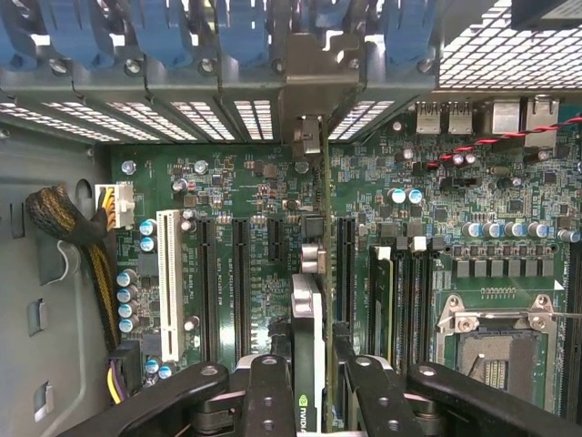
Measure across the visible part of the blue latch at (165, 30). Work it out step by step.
Actual span ~ 1.2 cm
Edge pixels: (136, 38), (186, 25)
Apparent span = sqrt((186 - 136)**2 + (38 - 25)**2) = 52 px
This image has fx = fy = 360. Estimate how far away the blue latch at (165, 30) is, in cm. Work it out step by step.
Distance from the camera = focal length * actual span / apparent span = 360 * 1.2 / 52 = 8.3 cm
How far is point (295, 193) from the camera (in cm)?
21.1
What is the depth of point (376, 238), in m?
0.214
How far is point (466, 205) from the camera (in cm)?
21.4
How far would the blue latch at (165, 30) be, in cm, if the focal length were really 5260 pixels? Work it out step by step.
Distance from the camera = focal length * actual span / apparent span = 5260 * 1.2 / 52 = 121.4 cm
